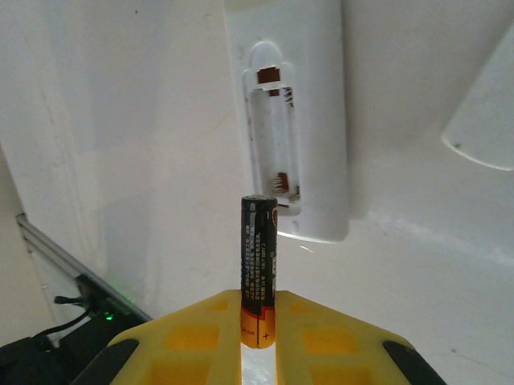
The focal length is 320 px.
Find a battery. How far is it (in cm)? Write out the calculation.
Position in the image: (259, 214)
Edges: (256, 347), (259, 196)
Span in the image = sqrt((259 - 256)^2 + (347 - 196)^2) = 151 px
Physical span ≈ 4.2 cm
Depth = focal length * physical span / span in the image = 320 * 4.2 / 151 = 8.9 cm
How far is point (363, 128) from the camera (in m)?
0.13
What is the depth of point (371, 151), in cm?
13.1
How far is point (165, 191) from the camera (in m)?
0.23
